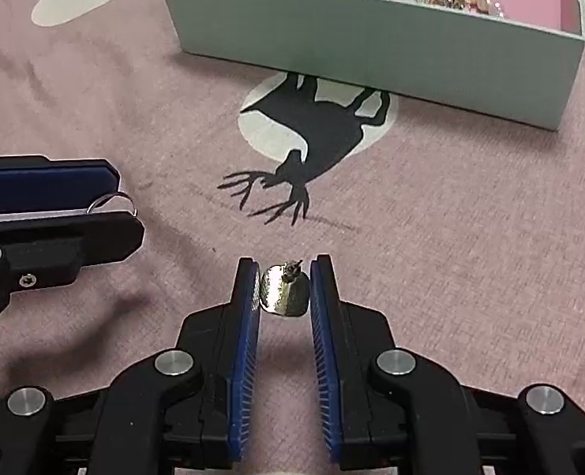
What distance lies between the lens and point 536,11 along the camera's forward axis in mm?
224

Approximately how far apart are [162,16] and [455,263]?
211mm

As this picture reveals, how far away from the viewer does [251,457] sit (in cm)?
12.6

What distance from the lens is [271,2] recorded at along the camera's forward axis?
190mm

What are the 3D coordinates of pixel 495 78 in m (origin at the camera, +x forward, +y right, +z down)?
(0.173, 0.081, -0.060)

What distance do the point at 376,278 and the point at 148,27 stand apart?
192 millimetres

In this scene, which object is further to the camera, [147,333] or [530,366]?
[147,333]

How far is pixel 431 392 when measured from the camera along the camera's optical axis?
76mm

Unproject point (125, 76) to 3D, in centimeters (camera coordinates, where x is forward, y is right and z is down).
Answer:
(22.6, -8.5, -7.9)

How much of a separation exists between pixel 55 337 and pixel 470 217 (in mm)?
151

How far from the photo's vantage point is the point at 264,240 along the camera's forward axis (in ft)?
0.56

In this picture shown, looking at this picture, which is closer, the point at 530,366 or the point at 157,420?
the point at 157,420

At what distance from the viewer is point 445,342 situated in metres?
0.14

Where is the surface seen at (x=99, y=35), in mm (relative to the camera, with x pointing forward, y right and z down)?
(245, -113, -113)

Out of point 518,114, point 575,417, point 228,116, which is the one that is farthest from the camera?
point 228,116

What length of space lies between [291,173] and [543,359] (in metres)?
0.11

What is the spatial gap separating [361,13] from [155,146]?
103mm

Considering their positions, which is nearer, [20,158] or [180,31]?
[20,158]

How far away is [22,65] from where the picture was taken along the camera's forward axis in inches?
9.23

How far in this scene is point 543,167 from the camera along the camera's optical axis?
17.1 cm

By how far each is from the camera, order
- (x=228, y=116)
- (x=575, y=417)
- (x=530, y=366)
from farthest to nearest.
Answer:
(x=228, y=116) → (x=530, y=366) → (x=575, y=417)

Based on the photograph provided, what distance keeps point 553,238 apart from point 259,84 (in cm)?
14.6

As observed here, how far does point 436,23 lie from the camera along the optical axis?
164 millimetres
